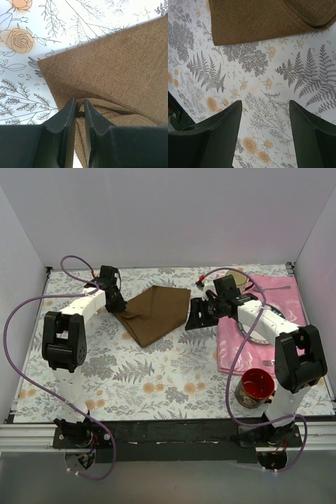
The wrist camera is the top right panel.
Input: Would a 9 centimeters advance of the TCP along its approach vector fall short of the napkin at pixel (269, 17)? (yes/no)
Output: Yes.
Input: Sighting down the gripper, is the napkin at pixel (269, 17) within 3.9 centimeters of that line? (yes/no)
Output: Yes.
